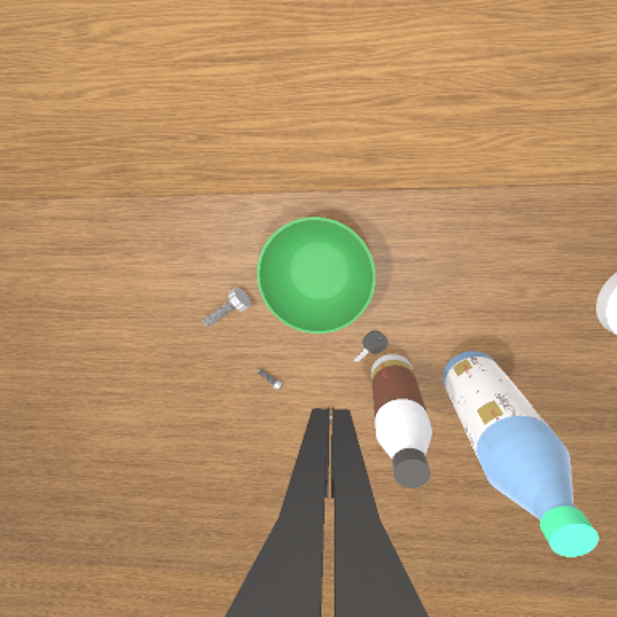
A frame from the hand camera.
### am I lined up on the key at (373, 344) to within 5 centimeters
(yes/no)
no

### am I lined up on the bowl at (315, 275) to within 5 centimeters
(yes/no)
yes

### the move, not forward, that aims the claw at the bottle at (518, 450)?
14.8 centimeters right, then 11.3 centimeters down

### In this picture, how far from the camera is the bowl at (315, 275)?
39.6 centimeters

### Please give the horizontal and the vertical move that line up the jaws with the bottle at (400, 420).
6.3 centimeters right, then 11.5 centimeters down

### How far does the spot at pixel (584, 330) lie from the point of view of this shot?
39.7 centimeters

